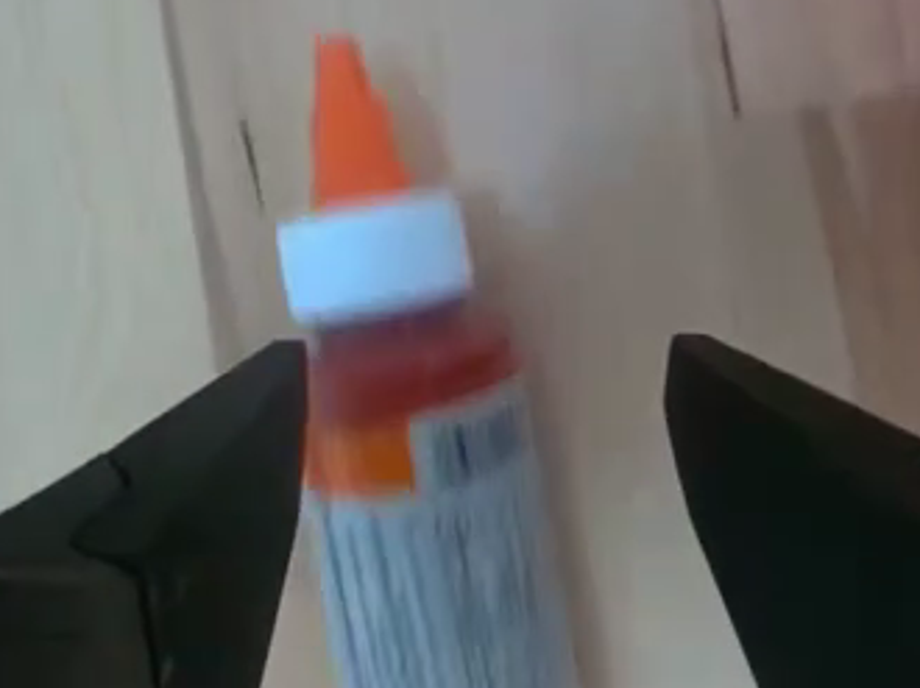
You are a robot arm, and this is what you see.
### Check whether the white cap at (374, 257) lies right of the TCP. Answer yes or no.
No.

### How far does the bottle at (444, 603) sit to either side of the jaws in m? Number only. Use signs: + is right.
-0.006

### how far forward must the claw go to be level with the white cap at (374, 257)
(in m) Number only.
0.019

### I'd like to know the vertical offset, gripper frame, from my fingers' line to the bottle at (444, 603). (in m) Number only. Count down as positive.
0.036

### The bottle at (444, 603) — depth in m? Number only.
0.123

